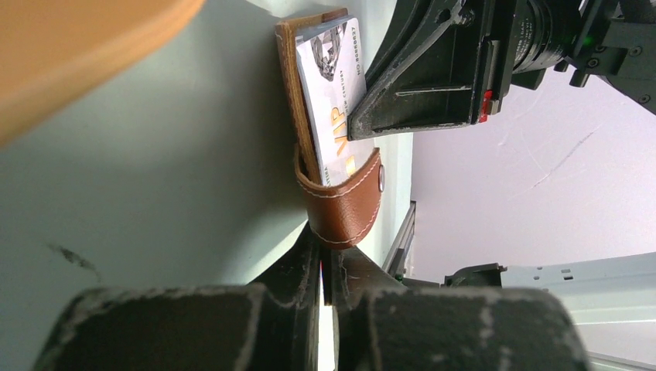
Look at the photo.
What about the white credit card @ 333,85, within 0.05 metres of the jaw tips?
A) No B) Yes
A) No
